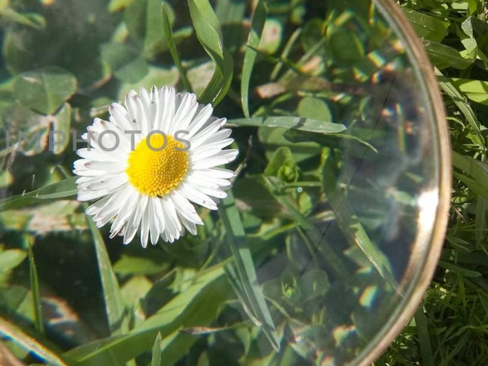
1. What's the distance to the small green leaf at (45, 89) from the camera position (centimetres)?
19
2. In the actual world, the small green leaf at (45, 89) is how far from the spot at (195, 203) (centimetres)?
3
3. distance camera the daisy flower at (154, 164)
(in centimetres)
20
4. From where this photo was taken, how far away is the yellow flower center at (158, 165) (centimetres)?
20
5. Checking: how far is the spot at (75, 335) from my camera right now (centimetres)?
18
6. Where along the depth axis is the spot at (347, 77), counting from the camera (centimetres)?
18
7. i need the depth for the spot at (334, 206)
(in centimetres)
19
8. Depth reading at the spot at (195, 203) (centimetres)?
19
